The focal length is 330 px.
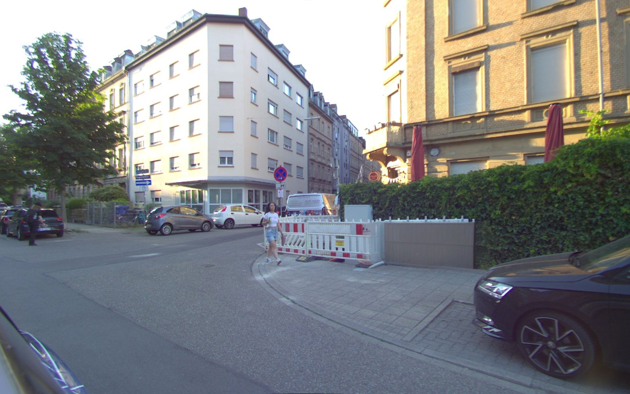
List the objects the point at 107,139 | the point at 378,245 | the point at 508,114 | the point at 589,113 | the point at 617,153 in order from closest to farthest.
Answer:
the point at 617,153, the point at 378,245, the point at 589,113, the point at 508,114, the point at 107,139

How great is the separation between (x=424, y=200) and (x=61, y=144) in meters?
18.4

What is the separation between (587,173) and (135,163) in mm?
37963

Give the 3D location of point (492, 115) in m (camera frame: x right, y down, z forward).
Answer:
(7.53, -3.25, 13.54)

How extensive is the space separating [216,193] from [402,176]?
16.2m

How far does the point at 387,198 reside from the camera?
28.9 feet

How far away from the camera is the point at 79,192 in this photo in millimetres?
47466

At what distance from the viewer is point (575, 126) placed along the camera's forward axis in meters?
11.6

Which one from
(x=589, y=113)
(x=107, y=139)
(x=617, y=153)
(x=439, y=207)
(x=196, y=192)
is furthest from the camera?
(x=196, y=192)

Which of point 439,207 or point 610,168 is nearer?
point 610,168

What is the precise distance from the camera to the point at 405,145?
15587 millimetres

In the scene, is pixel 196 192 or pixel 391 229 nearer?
pixel 391 229

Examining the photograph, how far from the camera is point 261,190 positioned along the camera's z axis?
29.8 meters

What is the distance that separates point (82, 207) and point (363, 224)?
2687 centimetres

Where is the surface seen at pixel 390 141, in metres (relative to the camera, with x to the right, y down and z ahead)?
(3.82, -2.53, 15.60)

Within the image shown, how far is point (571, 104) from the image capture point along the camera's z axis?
11860 millimetres

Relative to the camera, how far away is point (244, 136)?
1066 inches

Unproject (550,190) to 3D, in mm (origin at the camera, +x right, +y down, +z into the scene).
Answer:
(4811, -107, 6545)

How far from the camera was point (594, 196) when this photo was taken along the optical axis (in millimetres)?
6025

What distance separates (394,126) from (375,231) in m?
9.45

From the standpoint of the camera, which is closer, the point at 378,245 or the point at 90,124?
the point at 378,245

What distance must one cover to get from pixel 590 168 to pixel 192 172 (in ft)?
88.0

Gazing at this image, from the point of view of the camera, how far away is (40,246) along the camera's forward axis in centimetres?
1319
